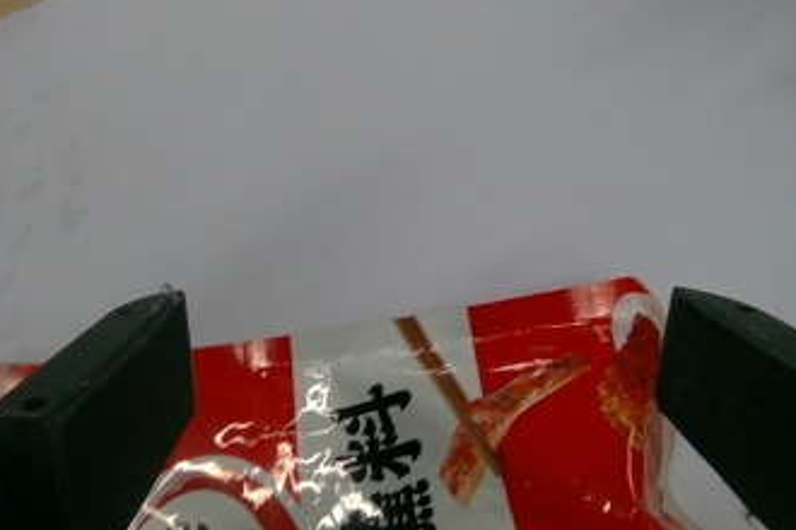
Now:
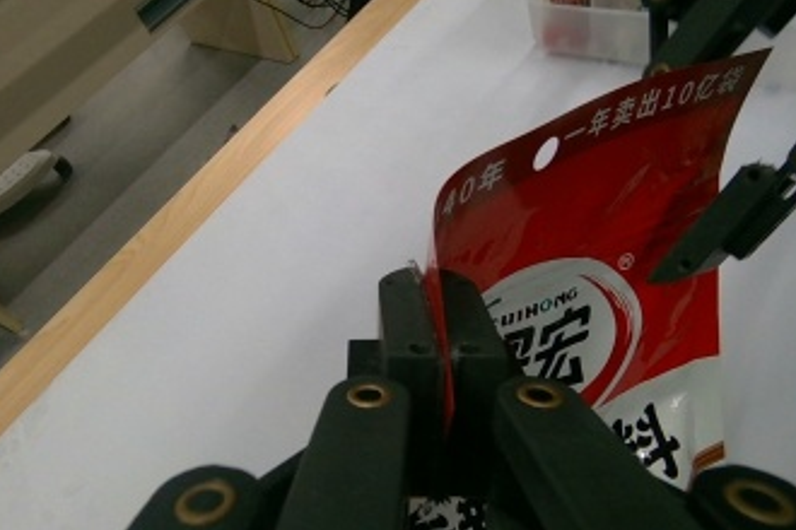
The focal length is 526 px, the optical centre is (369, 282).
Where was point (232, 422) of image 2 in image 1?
[266, 66]
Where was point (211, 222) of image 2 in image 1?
out of view
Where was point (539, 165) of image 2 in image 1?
moved
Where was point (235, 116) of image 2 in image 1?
out of view
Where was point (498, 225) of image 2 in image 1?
moved
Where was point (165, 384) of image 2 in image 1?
[190, 20]
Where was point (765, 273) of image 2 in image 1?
out of view
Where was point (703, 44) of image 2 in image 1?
moved
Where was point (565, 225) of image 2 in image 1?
moved
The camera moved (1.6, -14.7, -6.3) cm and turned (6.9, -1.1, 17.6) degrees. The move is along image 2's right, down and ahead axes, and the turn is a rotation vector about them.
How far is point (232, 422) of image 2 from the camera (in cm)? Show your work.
In image 1: (266, 66)
Lens distortion: small
Without the rotation = (266, 66) rotated by (-6.9, 1.1, -17.6) degrees = (231, 174)
Disparity in y = 174 - 422 = -248 px
Pixels from centre = 174 - 282 = -108 px
Depth = (focal length * move down - pixels from centre * move ahead) / disparity = (526 * (-14.7) - (-108) * (-6.3)) / (-248) = (-7732.2 - 680.4) / (-248) = -8412.6 / (-248) = 33.9 cm
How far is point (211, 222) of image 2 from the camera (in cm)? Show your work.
In image 1: out of view, so can't triangulate
Depth by eye: about 45.0 cm
